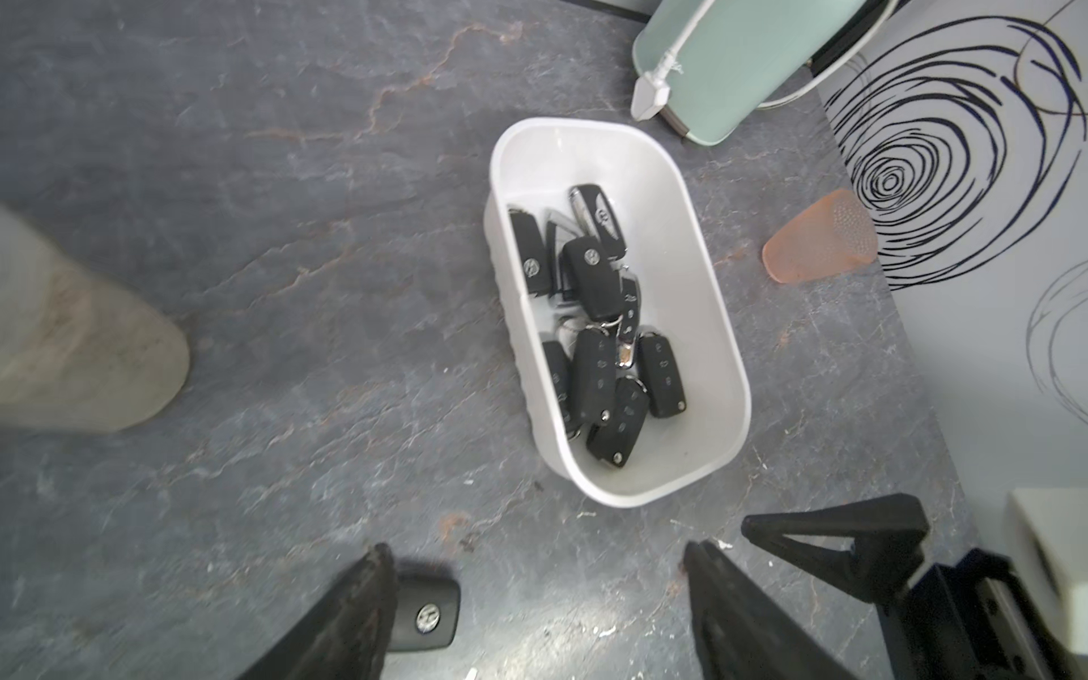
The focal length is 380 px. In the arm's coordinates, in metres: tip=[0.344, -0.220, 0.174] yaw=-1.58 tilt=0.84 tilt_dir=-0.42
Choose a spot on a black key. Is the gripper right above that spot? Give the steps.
Black key: at (595, 213)
Where the gripper would land: (433, 499)
Offset right in the image ≈ 0.115 m
Offset up in the image ≈ 0.210 m
Image right, in the arm's axes = (cos(yaw), sin(yaw)) = (cos(-1.58), sin(-1.58)) = (-0.009, -1.000)
Image up, in the arm's axes = (-sin(yaw), cos(yaw)) = (1.000, -0.009)
Move = offset right * image right + offset up * image up = 0.115 * (-0.009, -1.000) + 0.210 * (1.000, -0.009) = (0.209, -0.117) m
Goal = tip + move = (0.344, -0.220) + (0.209, -0.117) = (0.553, -0.337) m
Length of the move = sqrt(0.209^2 + (-0.117)^2) = 0.240 m
Lined up (within 0.02 m)? 0.240 >= 0.02, so no
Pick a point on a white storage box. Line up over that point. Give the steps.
White storage box: at (549, 154)
Where the gripper would land: (433, 499)
Offset right in the image ≈ 0.065 m
Offset up in the image ≈ 0.237 m
Image right, in the arm's axes = (cos(yaw), sin(yaw)) = (cos(-1.58), sin(-1.58)) = (-0.009, -1.000)
Image up, in the arm's axes = (-sin(yaw), cos(yaw)) = (1.000, -0.009)
Move = offset right * image right + offset up * image up = 0.065 * (-0.009, -1.000) + 0.237 * (1.000, -0.009) = (0.236, -0.067) m
Goal = tip + move = (0.344, -0.220) + (0.236, -0.067) = (0.580, -0.287) m
Length of the move = sqrt(0.236^2 + (-0.067)^2) = 0.245 m
Lined up before moving (within 0.02 m)? 0.245 >= 0.02, so no
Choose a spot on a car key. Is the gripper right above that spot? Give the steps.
Car key: at (659, 372)
Where the gripper would land: (433, 499)
Offset right in the image ≈ 0.172 m
Offset up in the image ≈ 0.088 m
Image right, in the arm's axes = (cos(yaw), sin(yaw)) = (cos(-1.58), sin(-1.58)) = (-0.009, -1.000)
Image up, in the arm's axes = (-sin(yaw), cos(yaw)) = (1.000, -0.009)
Move = offset right * image right + offset up * image up = 0.172 * (-0.009, -1.000) + 0.088 * (1.000, -0.009) = (0.086, -0.173) m
Goal = tip + move = (0.344, -0.220) + (0.086, -0.173) = (0.430, -0.393) m
Length of the move = sqrt(0.086^2 + (-0.173)^2) = 0.193 m
Lined up (within 0.02 m)? 0.193 >= 0.02, so no
